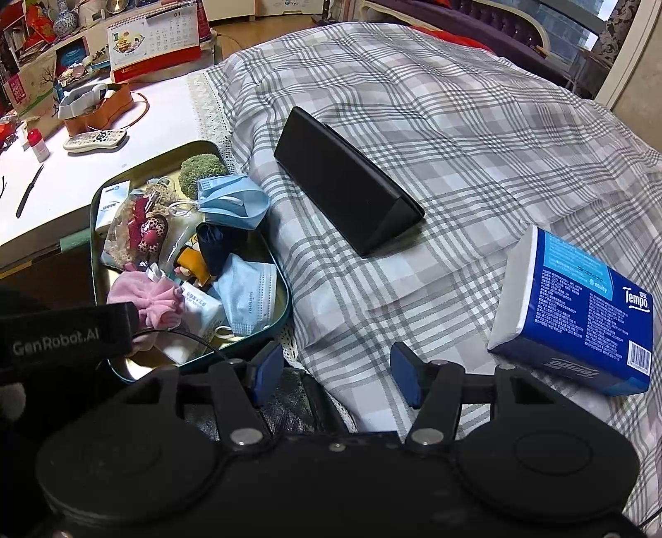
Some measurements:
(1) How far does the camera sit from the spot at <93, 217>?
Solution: approx. 12 inches
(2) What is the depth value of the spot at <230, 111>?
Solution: approx. 18 inches
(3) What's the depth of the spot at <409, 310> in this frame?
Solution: approx. 10 inches
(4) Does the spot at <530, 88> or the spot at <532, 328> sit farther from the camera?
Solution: the spot at <530, 88>
